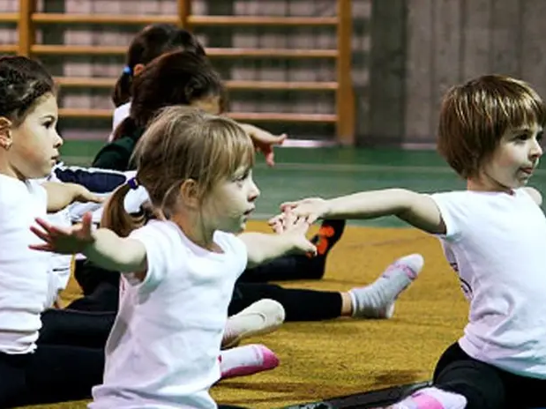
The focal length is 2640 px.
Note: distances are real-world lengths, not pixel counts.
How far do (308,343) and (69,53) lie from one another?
12.0 metres

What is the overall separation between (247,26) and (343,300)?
11.0 m

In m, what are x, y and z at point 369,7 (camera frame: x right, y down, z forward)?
(0.61, -1.25, 16.70)

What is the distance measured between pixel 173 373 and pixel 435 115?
512 inches

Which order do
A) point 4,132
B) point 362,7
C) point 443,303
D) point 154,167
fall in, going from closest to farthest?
point 154,167, point 4,132, point 443,303, point 362,7

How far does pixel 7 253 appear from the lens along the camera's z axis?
4330mm

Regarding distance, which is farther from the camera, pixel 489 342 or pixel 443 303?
pixel 443 303

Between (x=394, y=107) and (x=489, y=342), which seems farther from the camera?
(x=394, y=107)

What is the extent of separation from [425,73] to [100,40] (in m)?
2.34

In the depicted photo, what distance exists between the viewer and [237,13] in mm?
17262

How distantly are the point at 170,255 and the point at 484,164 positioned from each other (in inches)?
35.8

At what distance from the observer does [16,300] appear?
14.3ft

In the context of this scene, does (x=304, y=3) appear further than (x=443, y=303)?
Yes

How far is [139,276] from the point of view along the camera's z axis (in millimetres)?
3568

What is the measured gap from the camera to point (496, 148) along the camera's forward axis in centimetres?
432

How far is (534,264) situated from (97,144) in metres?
11.7

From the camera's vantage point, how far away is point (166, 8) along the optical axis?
17417mm

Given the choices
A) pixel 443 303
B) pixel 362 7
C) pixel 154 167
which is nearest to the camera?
pixel 154 167

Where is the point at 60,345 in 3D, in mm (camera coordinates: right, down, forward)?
(-379, 252, 4712)

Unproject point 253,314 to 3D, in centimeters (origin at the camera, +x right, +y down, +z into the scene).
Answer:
(-4, 21, 514)

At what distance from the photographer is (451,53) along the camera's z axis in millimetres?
16461

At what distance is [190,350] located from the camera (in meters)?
3.65

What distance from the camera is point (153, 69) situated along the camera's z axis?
5998mm
